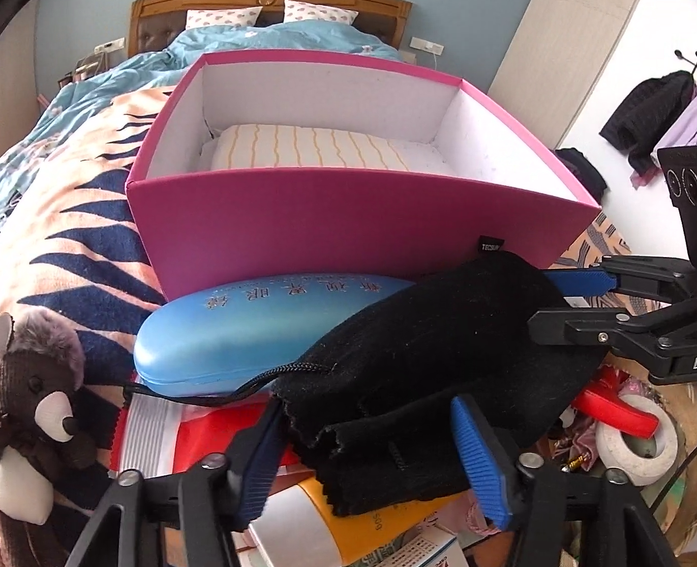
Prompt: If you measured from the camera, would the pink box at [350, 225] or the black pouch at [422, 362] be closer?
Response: the black pouch

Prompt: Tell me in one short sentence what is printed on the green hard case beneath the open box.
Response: The hard case is blue, not green, and it has a line of Chinese characters printed on it.

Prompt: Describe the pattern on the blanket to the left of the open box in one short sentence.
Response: It has dark navy, wavy pointed stripes on a peach-orange background.

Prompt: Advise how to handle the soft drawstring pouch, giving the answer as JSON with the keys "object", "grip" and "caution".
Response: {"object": "black drawstring pouch", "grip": "pinch the fabric gently between the jaws", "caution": "keep the cord from snagging on nearby items"}

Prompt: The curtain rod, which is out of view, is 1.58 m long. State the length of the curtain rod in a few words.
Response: 1.58 m

